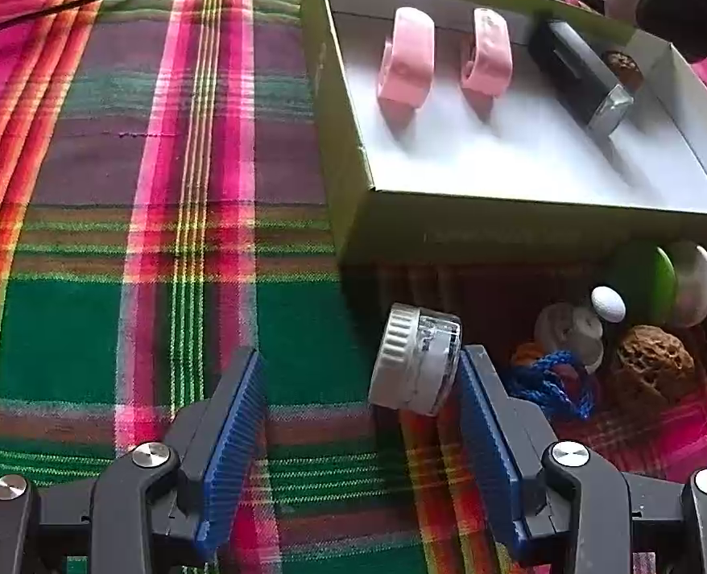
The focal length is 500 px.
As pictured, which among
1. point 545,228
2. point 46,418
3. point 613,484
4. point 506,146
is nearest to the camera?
point 613,484

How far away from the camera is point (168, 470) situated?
7.6 centimetres

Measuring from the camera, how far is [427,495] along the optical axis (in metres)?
0.125

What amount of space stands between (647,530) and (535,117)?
194 millimetres

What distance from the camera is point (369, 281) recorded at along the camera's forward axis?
0.151 metres

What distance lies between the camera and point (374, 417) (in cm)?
13.3

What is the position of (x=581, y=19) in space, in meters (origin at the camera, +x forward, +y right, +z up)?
(0.232, 0.132, 0.150)

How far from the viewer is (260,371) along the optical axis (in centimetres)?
12.0

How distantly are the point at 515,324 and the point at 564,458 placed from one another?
8.3cm

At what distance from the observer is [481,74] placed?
0.195 meters

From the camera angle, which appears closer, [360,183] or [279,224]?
[360,183]

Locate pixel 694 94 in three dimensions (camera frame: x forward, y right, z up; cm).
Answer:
(23.9, 21.4, 11.4)

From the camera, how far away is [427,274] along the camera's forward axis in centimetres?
15.7

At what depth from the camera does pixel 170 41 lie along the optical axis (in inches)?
7.20

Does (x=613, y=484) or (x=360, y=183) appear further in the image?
(x=360, y=183)

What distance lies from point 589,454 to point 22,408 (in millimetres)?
132

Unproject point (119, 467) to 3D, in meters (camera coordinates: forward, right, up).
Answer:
(0.075, -0.040, -0.032)

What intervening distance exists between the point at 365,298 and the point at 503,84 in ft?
0.398

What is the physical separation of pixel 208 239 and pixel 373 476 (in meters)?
0.083

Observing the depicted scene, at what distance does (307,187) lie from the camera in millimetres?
162

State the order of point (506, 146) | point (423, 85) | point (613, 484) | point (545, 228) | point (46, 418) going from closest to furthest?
1. point (613, 484)
2. point (46, 418)
3. point (545, 228)
4. point (423, 85)
5. point (506, 146)

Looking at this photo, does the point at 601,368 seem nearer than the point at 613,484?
No

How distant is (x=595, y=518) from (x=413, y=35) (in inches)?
7.14
